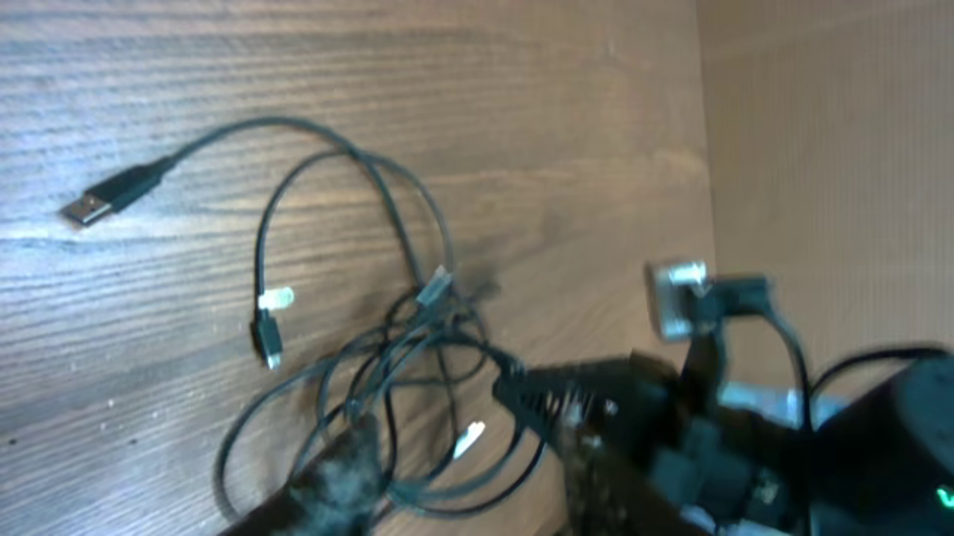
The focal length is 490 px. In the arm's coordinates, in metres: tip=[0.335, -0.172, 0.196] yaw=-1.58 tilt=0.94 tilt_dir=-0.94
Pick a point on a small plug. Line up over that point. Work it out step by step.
Small plug: at (266, 334)
Going straight down, the gripper lands at: (160, 347)
Gap right in the image ~ 0.050 m
Gap up in the image ~ 0.003 m
Image right, in the arm's axes = (cos(yaw), sin(yaw)) = (cos(-1.58), sin(-1.58)) = (-0.009, -1.000)
Image up, in the arm's axes = (-sin(yaw), cos(yaw)) = (1.000, -0.009)
Move = gap right * image right + gap up * image up = 0.050 * (-0.009, -1.000) + 0.003 * (1.000, -0.009) = (0.003, -0.050) m
New position = tip + move = (0.335, -0.172) + (0.003, -0.050) = (0.338, -0.222) m
Length of the move = sqrt(0.003**2 + (-0.050)**2) = 0.050 m
Already lined up (within 0.02 m)? 0.050 >= 0.02, so no
